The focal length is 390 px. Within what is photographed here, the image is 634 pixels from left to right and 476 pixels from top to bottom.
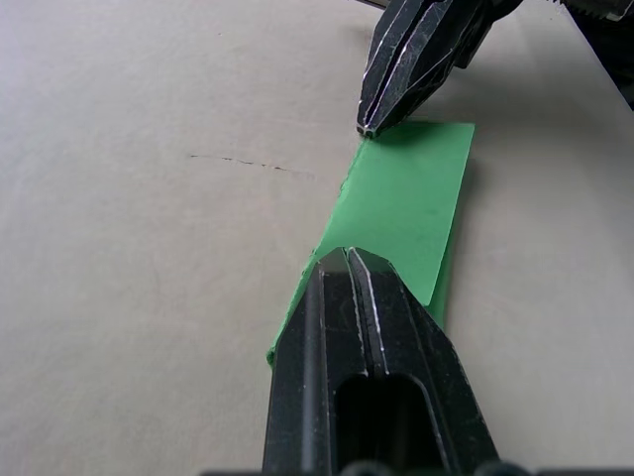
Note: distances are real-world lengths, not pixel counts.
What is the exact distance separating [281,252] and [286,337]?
0.136 ft

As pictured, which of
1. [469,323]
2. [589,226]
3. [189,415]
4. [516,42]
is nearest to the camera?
[189,415]

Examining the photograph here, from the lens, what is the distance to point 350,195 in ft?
0.41

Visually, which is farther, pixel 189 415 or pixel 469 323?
pixel 469 323

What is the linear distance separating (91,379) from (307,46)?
167 millimetres

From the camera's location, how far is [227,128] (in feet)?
0.45

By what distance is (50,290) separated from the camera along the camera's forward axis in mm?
90

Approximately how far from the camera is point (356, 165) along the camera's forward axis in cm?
13.5

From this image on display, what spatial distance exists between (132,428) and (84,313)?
0.095 ft

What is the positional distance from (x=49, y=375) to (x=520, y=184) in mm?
156

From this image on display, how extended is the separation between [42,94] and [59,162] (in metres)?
0.04

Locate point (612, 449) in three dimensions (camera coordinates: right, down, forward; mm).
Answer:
(69, 49, 89)

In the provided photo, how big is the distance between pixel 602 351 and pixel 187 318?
111 millimetres

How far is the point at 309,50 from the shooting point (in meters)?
0.18

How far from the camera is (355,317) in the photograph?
0.222ft

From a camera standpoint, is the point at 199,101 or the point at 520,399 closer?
the point at 520,399

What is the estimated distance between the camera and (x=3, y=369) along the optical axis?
3.09 inches

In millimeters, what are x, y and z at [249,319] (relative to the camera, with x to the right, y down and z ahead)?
(-16, 20, 95)

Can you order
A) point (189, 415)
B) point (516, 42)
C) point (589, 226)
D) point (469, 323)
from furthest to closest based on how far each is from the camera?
point (516, 42), point (589, 226), point (469, 323), point (189, 415)

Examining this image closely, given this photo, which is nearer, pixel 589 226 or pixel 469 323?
pixel 469 323

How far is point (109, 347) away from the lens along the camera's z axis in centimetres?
8.5

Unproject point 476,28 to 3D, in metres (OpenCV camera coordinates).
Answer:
(0.060, -0.078, 0.144)

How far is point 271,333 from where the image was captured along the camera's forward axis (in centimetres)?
9.4
